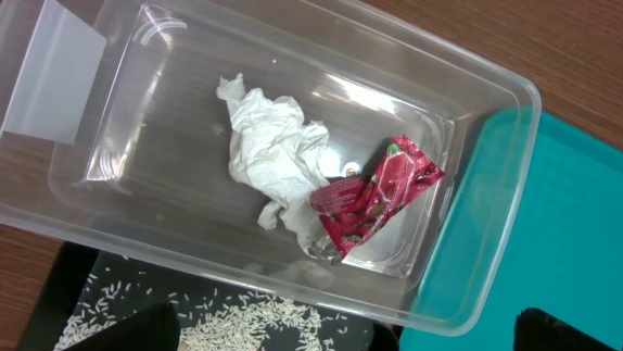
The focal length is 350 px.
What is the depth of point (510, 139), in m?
0.26
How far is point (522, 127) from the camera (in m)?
0.25
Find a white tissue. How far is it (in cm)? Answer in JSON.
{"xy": [276, 147], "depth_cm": 26.1}
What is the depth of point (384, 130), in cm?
32.5
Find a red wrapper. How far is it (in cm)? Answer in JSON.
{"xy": [358, 202], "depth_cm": 28.8}
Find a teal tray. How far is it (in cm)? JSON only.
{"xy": [604, 227], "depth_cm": 38.5}
